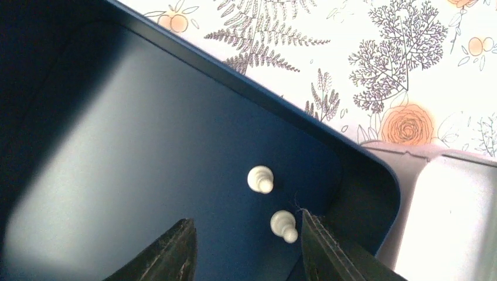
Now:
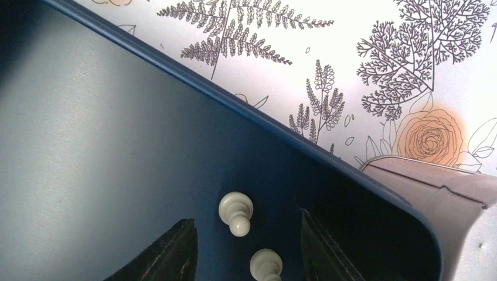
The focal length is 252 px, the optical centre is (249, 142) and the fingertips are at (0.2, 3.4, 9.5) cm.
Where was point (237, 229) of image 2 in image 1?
[263, 188]
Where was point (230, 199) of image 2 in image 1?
[256, 170]
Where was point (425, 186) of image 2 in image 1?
[395, 154]
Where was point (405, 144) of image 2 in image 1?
[387, 131]
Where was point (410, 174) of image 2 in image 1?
[387, 148]
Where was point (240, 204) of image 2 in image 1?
[263, 173]
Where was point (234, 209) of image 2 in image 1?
[259, 176]
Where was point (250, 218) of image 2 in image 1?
[272, 181]
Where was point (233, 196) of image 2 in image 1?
[258, 168]
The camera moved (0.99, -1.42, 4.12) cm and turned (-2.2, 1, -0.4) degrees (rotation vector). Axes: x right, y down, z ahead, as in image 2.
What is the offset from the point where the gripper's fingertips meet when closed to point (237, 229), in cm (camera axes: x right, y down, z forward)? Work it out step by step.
Match in image 1: (263, 188)
Lens distortion: small
Corrected for the turn = (263, 188) rotated by (2.2, -1, 0.4) degrees = (258, 178)
Shift in y = 178 − 229 = -51 px
Pixels from centre = 178 − 142 = 36 px
Depth = (focal length × move down − pixels from centre × move ahead) ÷ shift = (252 × (-1.42) − 36 × 4.12) ÷ (-51) = (-357.84 − 148.32) ÷ (-51) = -506.16 ÷ (-51) = 9.9 cm
Right of the camera = (x − centre x) × depth ÷ focal length = (237 − 249) × 9.9 ÷ 252 = -0.5 cm
Down from the camera = (y − centre y) × depth ÷ focal length = (229 − 142) × 9.9 ÷ 252 = 3.4 cm
From the fingertips = (right, down, depth) − fingertips = (-0.5, 3.4, 9.9) − (0.2, 3.4, 9.5) = (-0.7, 0.0, 0.4) cm
Between the fingers? yes
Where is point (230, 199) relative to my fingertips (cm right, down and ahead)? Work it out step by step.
Match in image 1: (256, 170)
Lens distortion: small
Corrected for the turn = (256, 170) rotated by (2.2, -1, 0.4) degrees = (251, 160)
Shift in y = 160 − 199 = -39 px
Pixels from centre = 160 − 142 = 18 px
Depth = (focal length × move down − pixels from centre × move ahead) ÷ shift = (252 × (-1.42) − 18 × 4.12) ÷ (-39) = (-357.84 − 74.16) ÷ (-39) = -432 ÷ (-39) = 11.1 cm
Right of the camera = (x − centre x) × depth ÷ focal length = (230 − 249) × 11.1 ÷ 252 = -0.8 cm
Down from the camera = (y − centre y) × depth ÷ focal length = (199 − 142) × 11.1 ÷ 252 = 2.5 cm
From the fingertips = (right, down, depth) − fingertips = (-0.8, 2.5, 11.1) − (0.2, 3.4, 9.5) = (-1.0, -0.9, 1.6) cm
Between the fingers? no
